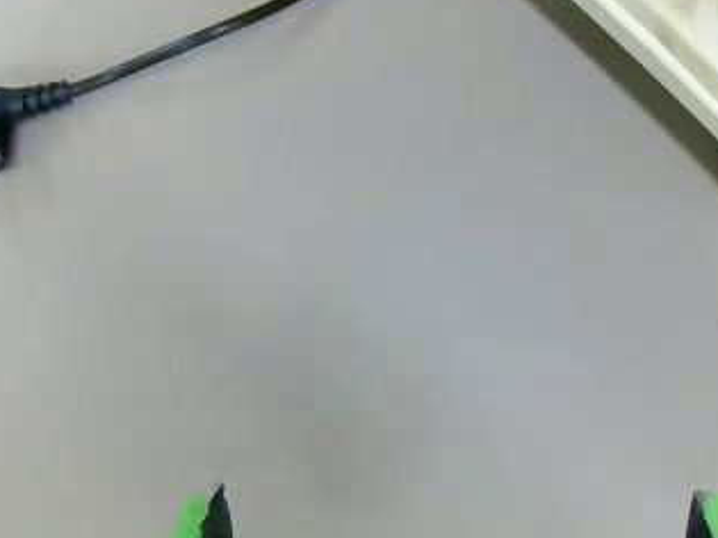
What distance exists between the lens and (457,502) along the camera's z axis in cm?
36.8

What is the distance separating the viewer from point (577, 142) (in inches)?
15.12

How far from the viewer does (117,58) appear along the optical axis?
382mm

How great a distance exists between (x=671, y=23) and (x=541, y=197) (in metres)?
0.104

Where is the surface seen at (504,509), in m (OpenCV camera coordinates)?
(0.067, 0.112, 0.368)

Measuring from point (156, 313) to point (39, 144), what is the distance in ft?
0.331

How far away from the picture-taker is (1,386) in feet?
1.197

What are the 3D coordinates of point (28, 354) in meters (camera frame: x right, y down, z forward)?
(-0.156, 0.039, 0.367)

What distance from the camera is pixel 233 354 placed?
1.216 ft

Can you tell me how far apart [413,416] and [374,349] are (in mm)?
35

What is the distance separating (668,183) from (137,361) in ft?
0.878

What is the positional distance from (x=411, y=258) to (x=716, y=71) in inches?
6.30

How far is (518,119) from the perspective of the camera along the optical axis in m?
0.384

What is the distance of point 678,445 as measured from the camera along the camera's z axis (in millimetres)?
373

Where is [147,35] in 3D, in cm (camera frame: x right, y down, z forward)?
(-10.4, -11.3, 38.3)

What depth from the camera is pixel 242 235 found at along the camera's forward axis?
14.79 inches

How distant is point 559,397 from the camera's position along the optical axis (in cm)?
37.4

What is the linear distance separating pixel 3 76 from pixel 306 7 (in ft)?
0.509
